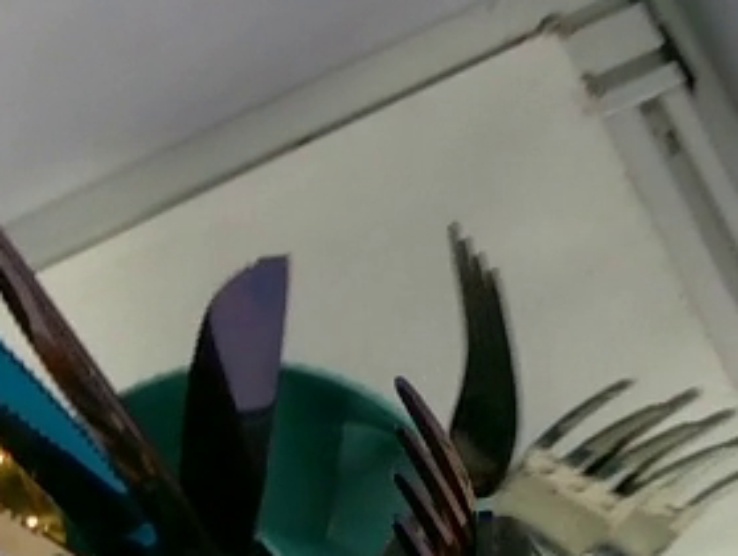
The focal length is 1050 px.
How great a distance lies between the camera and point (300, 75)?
0.42 m

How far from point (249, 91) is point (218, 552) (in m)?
0.23

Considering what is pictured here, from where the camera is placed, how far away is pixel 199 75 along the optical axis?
15.82 inches

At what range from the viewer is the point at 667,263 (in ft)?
1.17

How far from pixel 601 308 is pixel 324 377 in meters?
0.13

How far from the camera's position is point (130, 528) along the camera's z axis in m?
0.23

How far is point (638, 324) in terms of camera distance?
35.0 cm

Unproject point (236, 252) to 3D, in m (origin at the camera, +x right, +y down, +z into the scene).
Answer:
(-0.048, -0.009, 0.397)

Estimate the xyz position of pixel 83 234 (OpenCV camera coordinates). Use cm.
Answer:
(-11.2, -1.6, 42.7)

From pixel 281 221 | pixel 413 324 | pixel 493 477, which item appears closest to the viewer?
pixel 493 477

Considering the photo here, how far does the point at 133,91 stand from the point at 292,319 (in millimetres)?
102

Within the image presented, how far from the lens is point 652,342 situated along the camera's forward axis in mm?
347

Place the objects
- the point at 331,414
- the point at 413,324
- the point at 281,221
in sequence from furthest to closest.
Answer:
1. the point at 281,221
2. the point at 413,324
3. the point at 331,414

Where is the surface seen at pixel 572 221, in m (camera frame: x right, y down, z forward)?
(0.072, -0.020, 0.367)

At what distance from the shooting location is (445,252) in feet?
1.23

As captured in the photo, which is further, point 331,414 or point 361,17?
point 361,17

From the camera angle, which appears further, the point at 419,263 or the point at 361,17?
the point at 361,17

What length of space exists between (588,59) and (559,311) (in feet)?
0.35

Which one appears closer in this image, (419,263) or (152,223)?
(419,263)

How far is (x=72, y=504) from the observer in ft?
0.74

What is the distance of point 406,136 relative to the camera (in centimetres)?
39.5

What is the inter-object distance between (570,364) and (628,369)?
0.02 metres

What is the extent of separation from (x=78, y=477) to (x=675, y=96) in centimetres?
27.1
